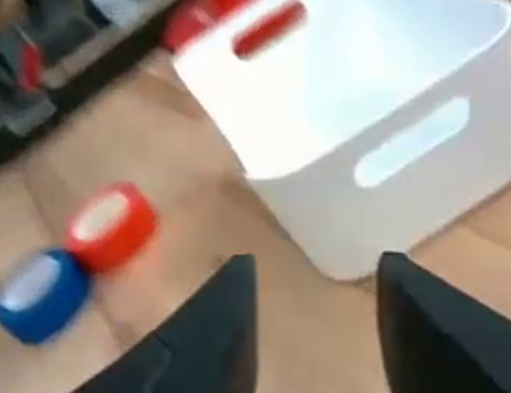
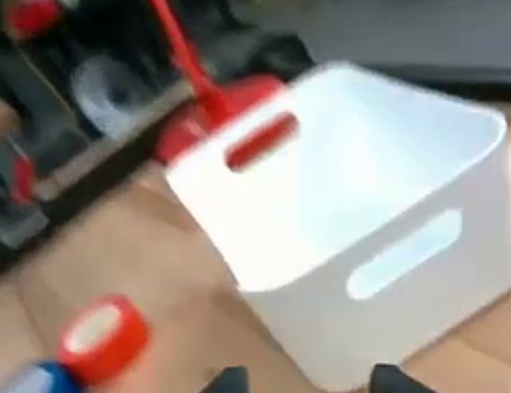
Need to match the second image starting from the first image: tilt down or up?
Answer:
up
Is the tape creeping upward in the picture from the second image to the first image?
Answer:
yes
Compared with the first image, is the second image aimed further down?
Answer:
no
